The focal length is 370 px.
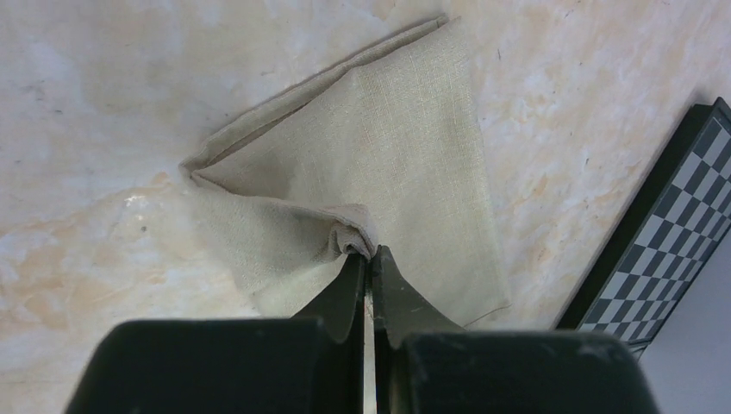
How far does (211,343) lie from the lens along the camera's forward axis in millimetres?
33

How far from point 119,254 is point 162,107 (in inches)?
2.82

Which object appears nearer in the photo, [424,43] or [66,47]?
[66,47]

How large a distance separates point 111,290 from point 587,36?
0.328 metres

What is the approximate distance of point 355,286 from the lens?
9.9 cm

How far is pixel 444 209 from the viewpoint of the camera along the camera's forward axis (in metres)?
0.257

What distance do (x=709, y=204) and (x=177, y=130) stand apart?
23.34 inches

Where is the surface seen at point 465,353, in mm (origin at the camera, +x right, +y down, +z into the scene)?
(8, 13, 32)

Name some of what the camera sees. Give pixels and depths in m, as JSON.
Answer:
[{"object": "napkin", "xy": [405, 164], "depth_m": 0.225}]

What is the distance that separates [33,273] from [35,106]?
0.235 feet

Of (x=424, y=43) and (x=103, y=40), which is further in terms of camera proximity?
(x=424, y=43)

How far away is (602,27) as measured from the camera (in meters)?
0.262

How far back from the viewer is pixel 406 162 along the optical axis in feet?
0.737

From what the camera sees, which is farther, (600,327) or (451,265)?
(600,327)

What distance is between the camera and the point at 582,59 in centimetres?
26.6

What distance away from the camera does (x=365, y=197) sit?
0.221 m

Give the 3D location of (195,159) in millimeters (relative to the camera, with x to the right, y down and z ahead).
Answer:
(-80, -22, 168)

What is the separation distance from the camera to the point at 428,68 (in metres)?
0.204
